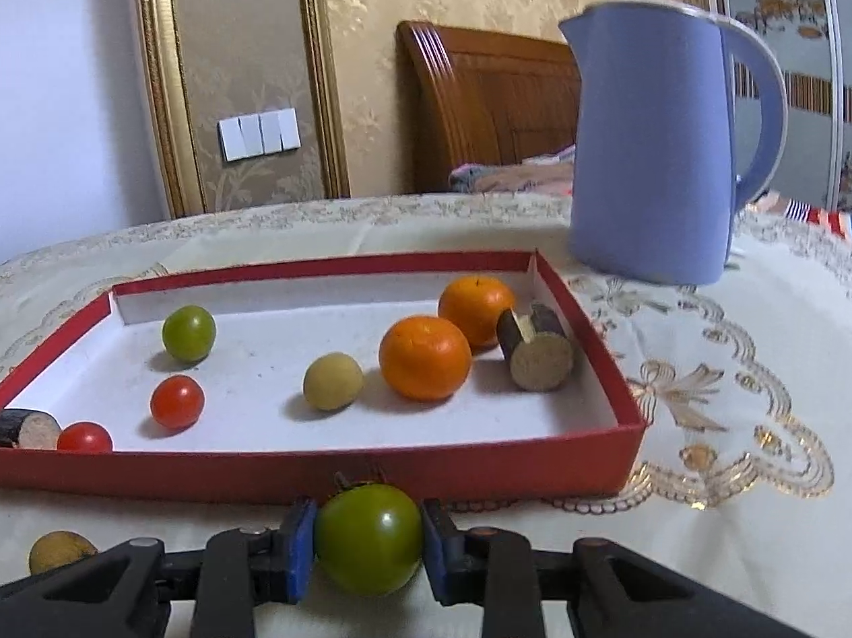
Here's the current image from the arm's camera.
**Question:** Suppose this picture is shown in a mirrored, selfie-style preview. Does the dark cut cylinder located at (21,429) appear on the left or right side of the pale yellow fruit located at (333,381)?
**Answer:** right

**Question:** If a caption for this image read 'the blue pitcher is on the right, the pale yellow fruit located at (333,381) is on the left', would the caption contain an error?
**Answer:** no

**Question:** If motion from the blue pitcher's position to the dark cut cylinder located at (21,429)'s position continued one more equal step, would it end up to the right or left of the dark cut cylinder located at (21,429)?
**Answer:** left

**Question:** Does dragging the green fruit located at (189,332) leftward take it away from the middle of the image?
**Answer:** yes

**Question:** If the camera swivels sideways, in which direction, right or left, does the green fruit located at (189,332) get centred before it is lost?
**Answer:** left

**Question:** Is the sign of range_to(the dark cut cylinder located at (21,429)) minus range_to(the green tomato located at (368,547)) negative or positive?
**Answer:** positive

